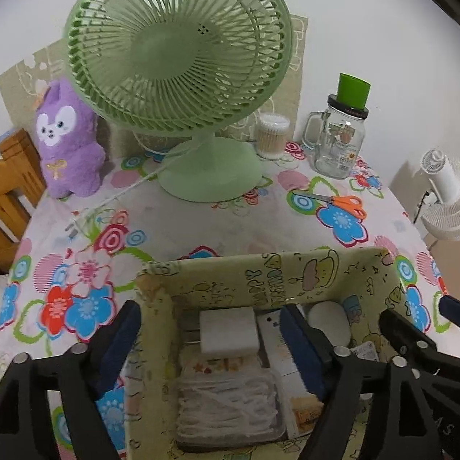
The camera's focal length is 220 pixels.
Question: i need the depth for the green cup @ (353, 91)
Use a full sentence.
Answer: The range from the camera to the green cup @ (353, 91) is 0.216 m.

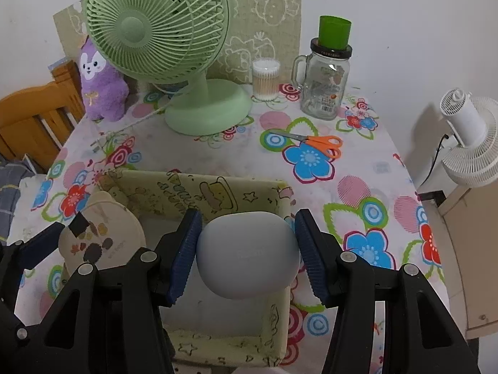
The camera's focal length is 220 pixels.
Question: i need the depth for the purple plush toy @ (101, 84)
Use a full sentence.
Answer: The range from the camera to the purple plush toy @ (101, 84) is 0.370 m.

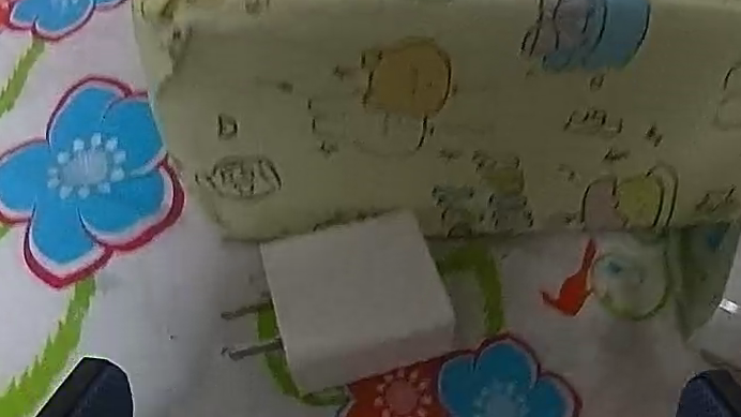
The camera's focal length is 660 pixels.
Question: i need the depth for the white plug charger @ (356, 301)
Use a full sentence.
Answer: The range from the camera to the white plug charger @ (356, 301) is 0.170 m.

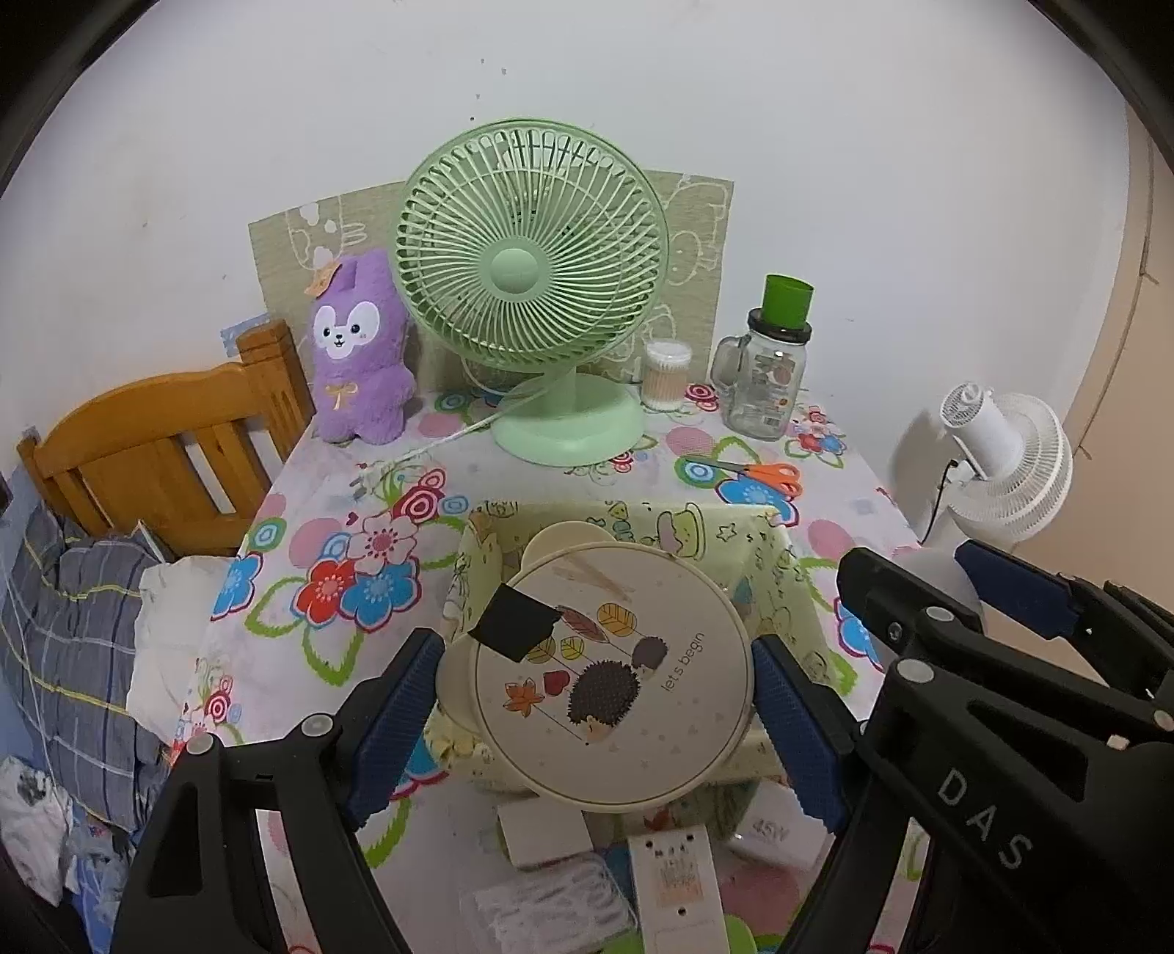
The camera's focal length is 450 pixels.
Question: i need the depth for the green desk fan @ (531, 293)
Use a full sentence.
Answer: The range from the camera to the green desk fan @ (531, 293) is 0.292 m.

